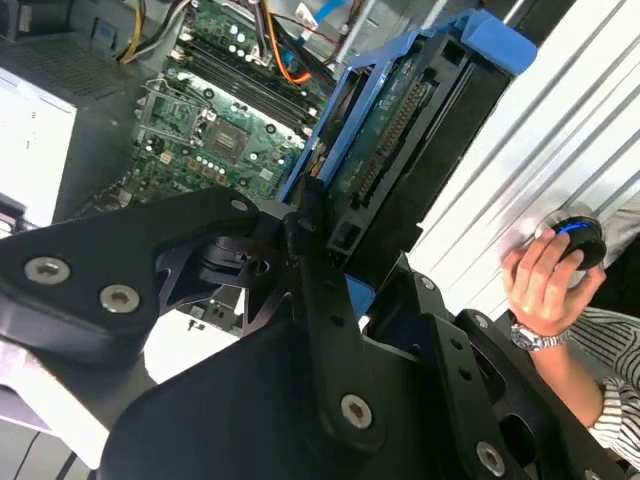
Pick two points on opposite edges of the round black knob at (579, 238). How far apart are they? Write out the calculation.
Actual size ~ 6.4 cm
Opposite edges: (573, 216), (588, 269)
Apparent size = sqrt((588 - 573)**2 + (269 - 216)**2) = 55 px
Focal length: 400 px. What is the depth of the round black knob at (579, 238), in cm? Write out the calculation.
Distance = focal length * actual size / apparent size = 400 * 6.4 / 55 = 46.5 cm
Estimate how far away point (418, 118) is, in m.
0.109
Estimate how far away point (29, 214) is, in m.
0.350
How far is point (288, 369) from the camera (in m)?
0.077
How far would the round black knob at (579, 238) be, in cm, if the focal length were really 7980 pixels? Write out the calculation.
Distance = focal length * actual size / apparent size = 7980 * 6.4 / 55 = 928.6 cm
